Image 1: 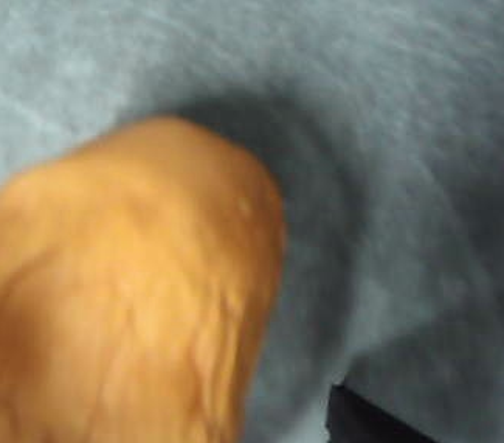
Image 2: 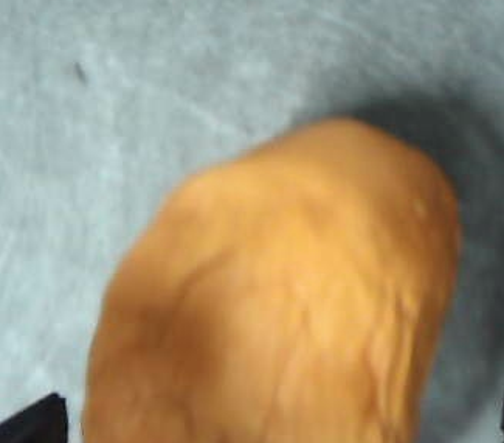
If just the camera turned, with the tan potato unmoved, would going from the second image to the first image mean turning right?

yes

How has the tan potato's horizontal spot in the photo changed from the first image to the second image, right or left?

right

